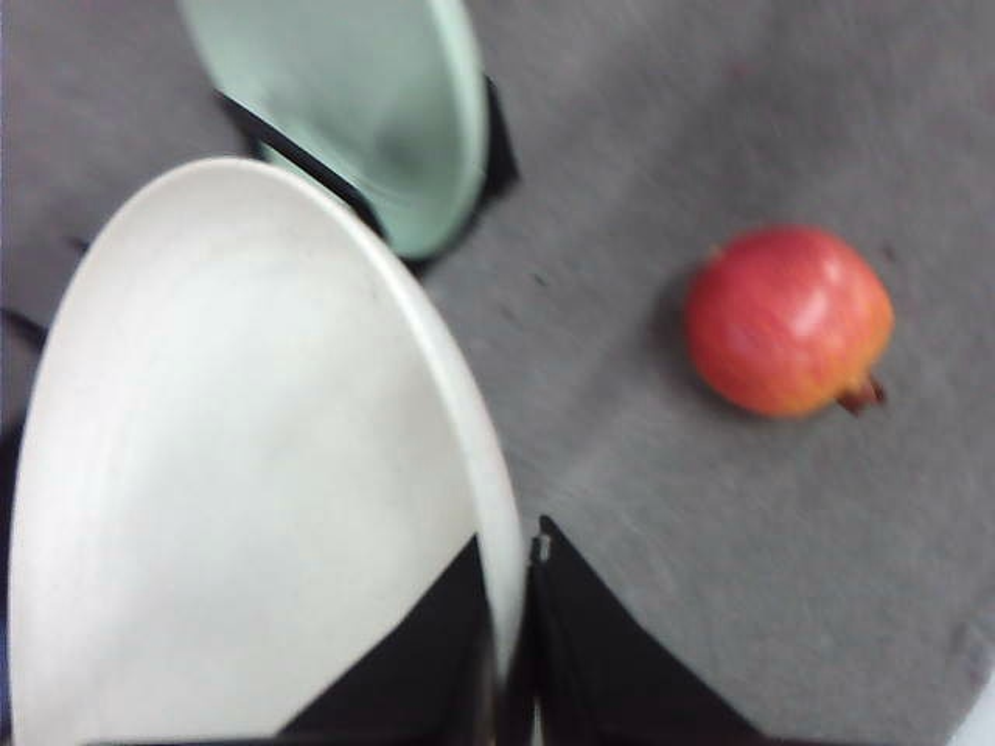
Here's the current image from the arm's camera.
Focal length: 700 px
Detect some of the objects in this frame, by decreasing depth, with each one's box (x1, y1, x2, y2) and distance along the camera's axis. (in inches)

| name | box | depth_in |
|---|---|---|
| light green plate | [180, 0, 488, 258] | 12.6 |
| red pomegranate | [686, 225, 894, 417] | 10.5 |

